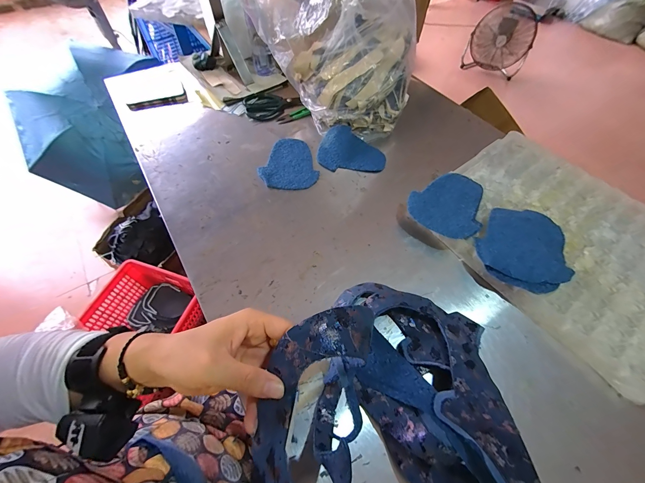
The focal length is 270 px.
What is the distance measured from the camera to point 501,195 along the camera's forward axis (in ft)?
1.836

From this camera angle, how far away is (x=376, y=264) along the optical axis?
485 mm

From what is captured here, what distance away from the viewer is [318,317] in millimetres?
219

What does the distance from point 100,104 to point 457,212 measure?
1753 mm

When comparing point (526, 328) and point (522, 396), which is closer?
point (522, 396)

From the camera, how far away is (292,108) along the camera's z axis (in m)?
0.741

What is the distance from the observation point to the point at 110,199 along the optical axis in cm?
160.0

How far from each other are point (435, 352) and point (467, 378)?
5.0 cm

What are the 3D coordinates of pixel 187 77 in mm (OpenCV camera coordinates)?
(-397, -480, 798)

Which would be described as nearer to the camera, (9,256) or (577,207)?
(577,207)

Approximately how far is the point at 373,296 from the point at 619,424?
366 mm

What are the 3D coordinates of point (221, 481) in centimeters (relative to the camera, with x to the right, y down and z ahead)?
(-12.9, 30.8, 34.8)

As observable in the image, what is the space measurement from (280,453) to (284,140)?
24.12 inches

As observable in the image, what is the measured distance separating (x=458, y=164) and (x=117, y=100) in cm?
87.4

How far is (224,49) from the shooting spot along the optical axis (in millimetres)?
828

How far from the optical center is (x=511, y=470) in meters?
0.261

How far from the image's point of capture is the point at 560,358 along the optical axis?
1.347 ft

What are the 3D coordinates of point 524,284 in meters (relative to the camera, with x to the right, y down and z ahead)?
(0.322, 0.069, 0.434)

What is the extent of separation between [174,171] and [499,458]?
699 millimetres

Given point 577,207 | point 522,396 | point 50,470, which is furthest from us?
point 577,207

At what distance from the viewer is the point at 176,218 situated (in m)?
0.528

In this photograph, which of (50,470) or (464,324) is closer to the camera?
(50,470)

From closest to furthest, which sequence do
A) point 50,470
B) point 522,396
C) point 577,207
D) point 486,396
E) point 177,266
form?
point 50,470 < point 486,396 < point 522,396 < point 577,207 < point 177,266
